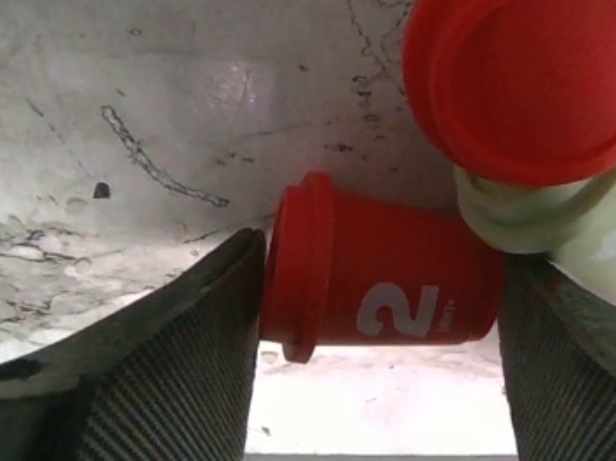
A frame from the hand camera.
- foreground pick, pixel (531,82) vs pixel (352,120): pixel (531,82)
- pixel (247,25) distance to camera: 12 centimeters
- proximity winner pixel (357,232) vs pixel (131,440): pixel (131,440)
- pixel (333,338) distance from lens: 13 centimeters
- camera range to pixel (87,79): 14 centimeters
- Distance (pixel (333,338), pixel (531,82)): 7 centimeters
